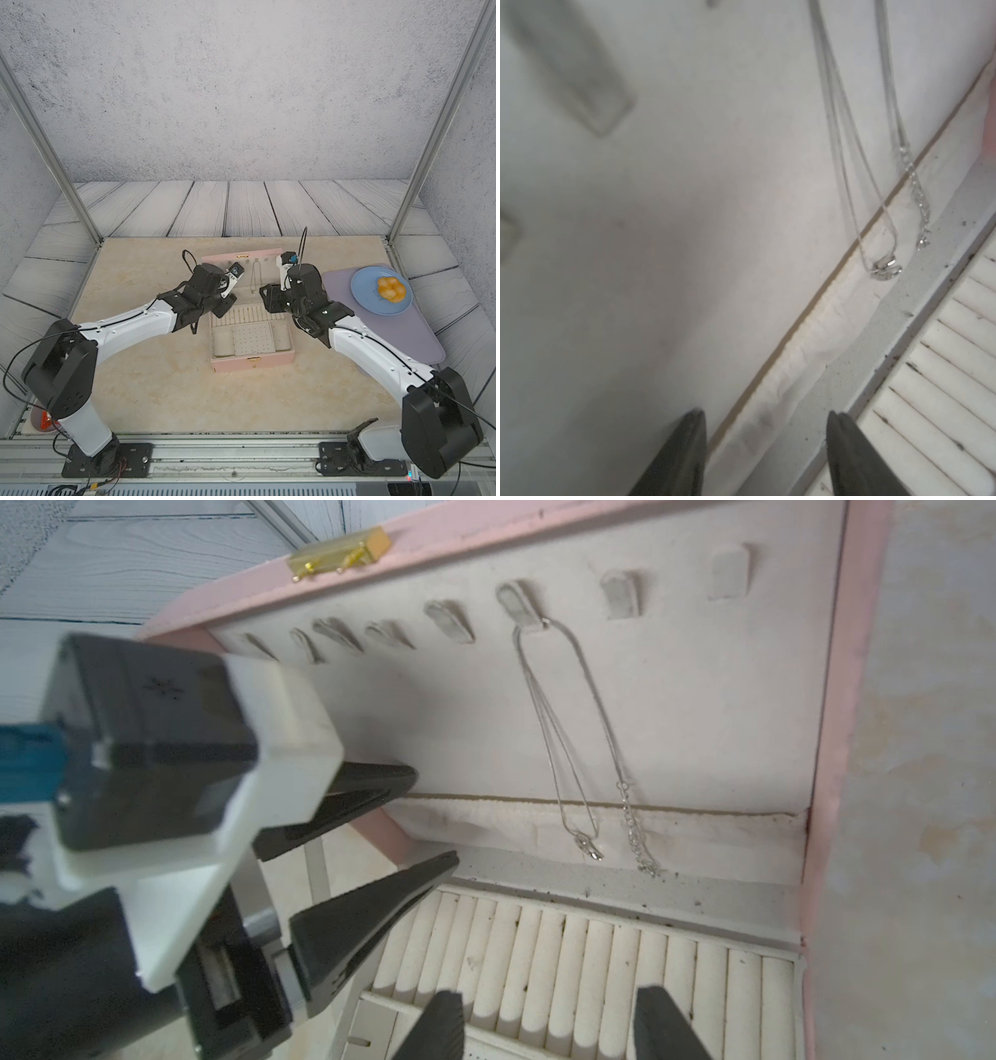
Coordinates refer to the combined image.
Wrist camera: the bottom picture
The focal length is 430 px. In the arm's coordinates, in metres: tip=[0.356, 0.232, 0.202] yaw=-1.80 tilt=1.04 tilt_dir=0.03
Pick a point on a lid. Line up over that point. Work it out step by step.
Lid: at (703, 687)
Going straight down, the gripper lands at: (682, 1007)
Gap right in the image: about 0.044 m
Gap up in the image: about 0.070 m
Image right, in the arm's axes = (cos(yaw), sin(yaw)) = (cos(-1.80), sin(-1.80)) = (-0.227, -0.974)
Image up, in the arm's axes = (-sin(yaw), cos(yaw)) = (0.974, -0.227)
Move = gap right * image right + gap up * image up = 0.044 * (-0.227, -0.974) + 0.070 * (0.974, -0.227) = (0.058, -0.059) m
New position = tip + move = (0.356, 0.232) + (0.058, -0.059) = (0.414, 0.173) m
Distance to move = sqrt(0.058^2 + (-0.059)^2) = 0.083 m
Already lined up (within 0.02 m)? 0.083 >= 0.02, so no
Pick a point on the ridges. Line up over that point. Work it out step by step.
Ridges: at (603, 974)
Going straight down, the gripper lands at: (682, 1007)
Gap right in the image: about -0.026 m
Gap up in the image: about 0.012 m
Image right, in the arm's axes = (cos(yaw), sin(yaw)) = (cos(-1.80), sin(-1.80)) = (-0.227, -0.974)
Image up, in the arm's axes = (-sin(yaw), cos(yaw)) = (0.974, -0.227)
Move = gap right * image right + gap up * image up = -0.026 * (-0.227, -0.974) + 0.012 * (0.974, -0.227) = (0.018, 0.023) m
New position = tip + move = (0.356, 0.232) + (0.018, 0.023) = (0.374, 0.255) m
Distance to move = sqrt(0.018^2 + 0.023^2) = 0.029 m
Already lined up (within 0.02 m)? 0.029 >= 0.02, so no
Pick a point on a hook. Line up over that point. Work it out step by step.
Hook: at (518, 602)
Going straight down, the gripper lands at: (682, 1007)
Gap right in the image: about 0.003 m
Gap up in the image: about 0.085 m
Image right, in the arm's axes = (cos(yaw), sin(yaw)) = (cos(-1.80), sin(-1.80)) = (-0.227, -0.974)
Image up, in the arm's axes = (-sin(yaw), cos(yaw)) = (0.974, -0.227)
Move = gap right * image right + gap up * image up = 0.003 * (-0.227, -0.974) + 0.085 * (0.974, -0.227) = (0.082, -0.022) m
New position = tip + move = (0.356, 0.232) + (0.082, -0.022) = (0.438, 0.210) m
Distance to move = sqrt(0.082^2 + (-0.022)^2) = 0.085 m
Already lined up (within 0.02 m)? 0.085 >= 0.02, so no
